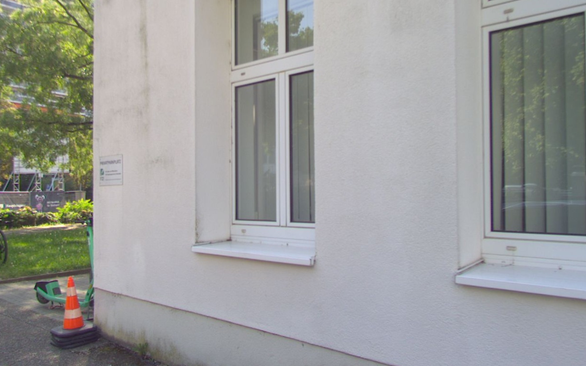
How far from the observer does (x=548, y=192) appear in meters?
3.11

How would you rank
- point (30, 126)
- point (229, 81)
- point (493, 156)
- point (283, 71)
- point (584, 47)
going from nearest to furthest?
point (493, 156)
point (584, 47)
point (283, 71)
point (229, 81)
point (30, 126)

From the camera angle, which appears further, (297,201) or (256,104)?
(256,104)

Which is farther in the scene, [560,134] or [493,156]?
[560,134]

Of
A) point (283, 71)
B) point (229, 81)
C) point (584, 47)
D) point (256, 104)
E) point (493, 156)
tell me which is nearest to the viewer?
point (493, 156)

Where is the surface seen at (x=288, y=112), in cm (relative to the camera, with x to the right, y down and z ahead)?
(-5, -62, 432)

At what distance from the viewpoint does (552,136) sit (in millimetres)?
3016

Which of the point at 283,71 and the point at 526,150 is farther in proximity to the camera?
the point at 283,71

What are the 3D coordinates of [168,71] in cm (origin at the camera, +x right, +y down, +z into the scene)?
(-106, -92, 393)

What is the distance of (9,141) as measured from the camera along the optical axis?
17.6m

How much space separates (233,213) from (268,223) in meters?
0.35

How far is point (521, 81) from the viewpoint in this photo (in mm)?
2952

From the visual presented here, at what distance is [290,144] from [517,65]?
61.7 inches

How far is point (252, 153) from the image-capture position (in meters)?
4.32

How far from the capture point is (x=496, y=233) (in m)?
2.75

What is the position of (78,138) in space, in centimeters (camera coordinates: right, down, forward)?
(-1030, -209, 2181)

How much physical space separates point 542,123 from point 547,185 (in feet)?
1.22

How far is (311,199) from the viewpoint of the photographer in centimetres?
394

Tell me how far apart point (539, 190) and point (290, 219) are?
6.45 ft

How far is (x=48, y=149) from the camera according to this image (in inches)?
827

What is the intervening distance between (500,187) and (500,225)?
209mm

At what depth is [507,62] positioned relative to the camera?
2836mm

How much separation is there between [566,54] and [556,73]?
0.40ft
